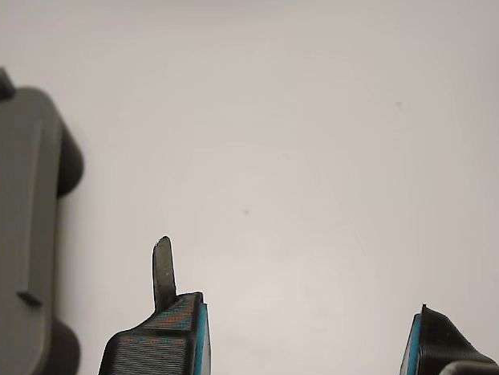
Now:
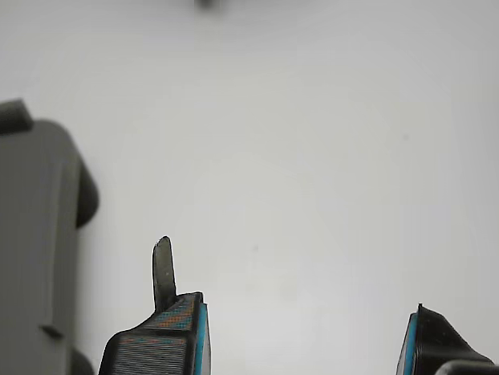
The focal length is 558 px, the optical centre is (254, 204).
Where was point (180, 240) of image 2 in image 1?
[164, 205]
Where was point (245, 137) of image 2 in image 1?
[230, 100]
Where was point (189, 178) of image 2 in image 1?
[174, 142]
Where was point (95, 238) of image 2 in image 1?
[78, 206]
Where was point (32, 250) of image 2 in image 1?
[12, 217]
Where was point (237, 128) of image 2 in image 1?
[223, 91]
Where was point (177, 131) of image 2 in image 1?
[162, 95]
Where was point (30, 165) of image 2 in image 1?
[11, 132]
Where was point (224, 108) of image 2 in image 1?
[209, 72]
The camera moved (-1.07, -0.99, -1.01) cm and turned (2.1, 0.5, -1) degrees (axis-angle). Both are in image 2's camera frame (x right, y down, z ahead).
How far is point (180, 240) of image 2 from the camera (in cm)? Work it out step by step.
Same point in image 1: (164, 205)
Lens distortion: small
With the camera's turn undone = (164, 205) rotated by (-2.1, -0.5, 1) degrees = (159, 224)
Disparity in x = 159 − 180 = -21 px
Pixels from centre = 159 − 254 = -95 px
Depth = (focal length × move right − pixels from centre × move ahead) / disparity = (558 × (-1.07) − (-95) × (-1.01)) / (-21) = (-597.06 − 95.95) / (-21) = -693.01 / (-21) = 33.0 cm
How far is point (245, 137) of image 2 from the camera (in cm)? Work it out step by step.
Same point in image 1: (230, 100)
Lens distortion: small
With the camera's turn undone = (230, 100) rotated by (-2.1, -0.5, 1) degrees = (227, 121)
Disparity in x = 227 − 245 = -18 px
Pixels from centre = 227 − 254 = -27 px
Depth = (focal length × move right − pixels from centre × move ahead) / disparity = (558 × (-1.07) − (-27) × (-1.01)) / (-18) = (-597.06 − 27.27) / (-18) = -624.33 / (-18) = 34.7 cm
